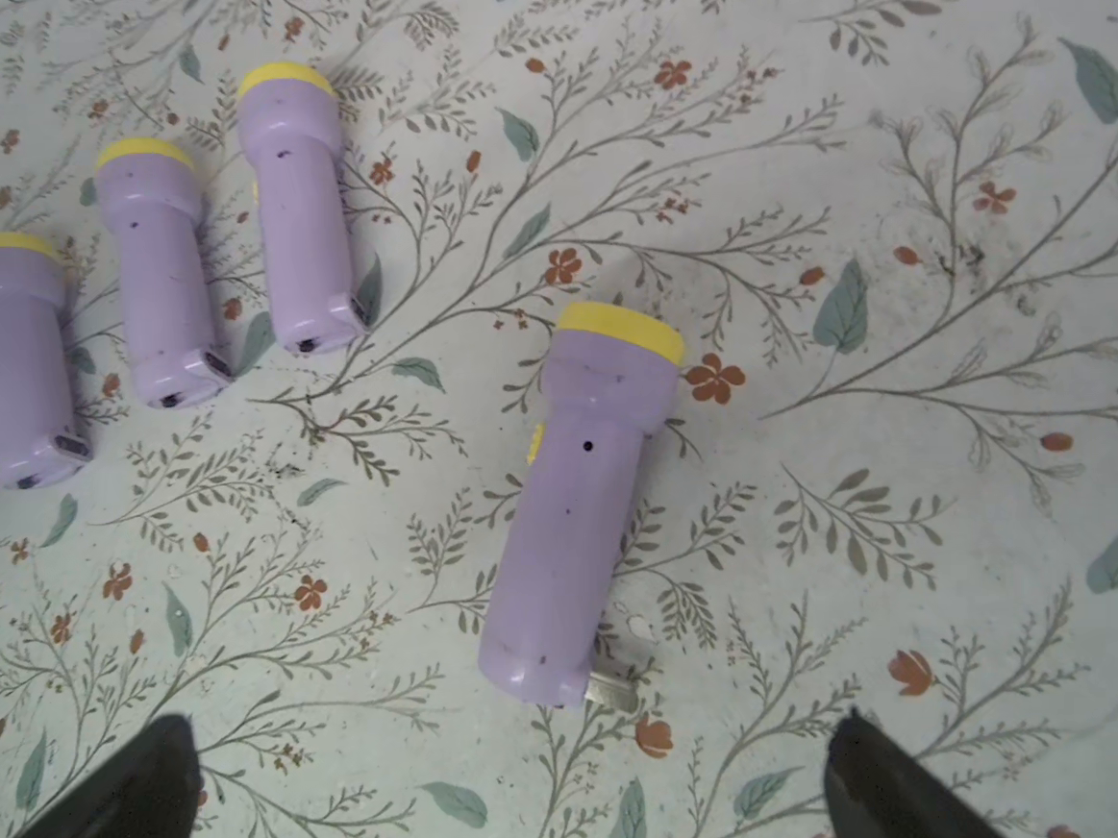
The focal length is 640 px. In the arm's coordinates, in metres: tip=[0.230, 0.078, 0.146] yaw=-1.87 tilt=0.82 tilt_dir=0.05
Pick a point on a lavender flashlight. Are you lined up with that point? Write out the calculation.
Lavender flashlight: pixel (613, 357)
Where the gripper would land if lowered vertically: (658, 672)
Gap right in the image ~ -0.002 m
Gap up in the image ~ 0.091 m
Image right, in the arm's axes = (cos(yaw), sin(yaw)) = (cos(-1.87), sin(-1.87)) = (-0.295, -0.956)
Image up, in the arm's axes = (-sin(yaw), cos(yaw)) = (0.956, -0.295)
Move = gap right * image right + gap up * image up = -0.002 * (-0.295, -0.956) + 0.091 * (0.956, -0.295) = (0.088, -0.025) m
Target = tip + move = (0.230, 0.078) + (0.088, -0.025) = (0.318, 0.053) m
Length of the move = sqrt(0.088**2 + (-0.025)**2) = 0.091 m
Lined up (within 0.02 m)? 0.091 >= 0.02, so no
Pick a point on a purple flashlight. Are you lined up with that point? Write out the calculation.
Purple flashlight: pixel (286, 97)
Where the gripper would land if lowered vertically: (658, 672)
Gap right in the image ~ -0.142 m
Gap up in the image ~ 0.219 m
Image right, in the arm's axes = (cos(yaw), sin(yaw)) = (cos(-1.87), sin(-1.87)) = (-0.295, -0.956)
Image up, in the arm's axes = (-sin(yaw), cos(yaw)) = (0.956, -0.295)
Move = gap right * image right + gap up * image up = -0.142 * (-0.295, -0.956) + 0.219 * (0.956, -0.295) = (0.251, 0.071) m
Target = tip + move = (0.230, 0.078) + (0.251, 0.071) = (0.481, 0.149) m
Length of the move = sqrt(0.251**2 + 0.071**2) = 0.261 m
Lined up (within 0.02 m)? 0.261 >= 0.02, so no
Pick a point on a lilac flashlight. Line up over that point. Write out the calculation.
Lilac flashlight: pixel (12, 277)
Where the gripper would land if lowered vertically: (658, 672)
Gap right in the image ~ -0.305 m
Gap up in the image ~ 0.165 m
Image right, in the arm's axes = (cos(yaw), sin(yaw)) = (cos(-1.87), sin(-1.87)) = (-0.295, -0.956)
Image up, in the arm's axes = (-sin(yaw), cos(yaw)) = (0.956, -0.295)
Move = gap right * image right + gap up * image up = -0.305 * (-0.295, -0.956) + 0.165 * (0.956, -0.295) = (0.248, 0.243) m
Target = tip + move = (0.230, 0.078) + (0.248, 0.243) = (0.478, 0.321) m
Length of the move = sqrt(0.248**2 + 0.243**2) = 0.347 m
Lined up before moving (within 0.02 m)? 0.347 >= 0.02, so no
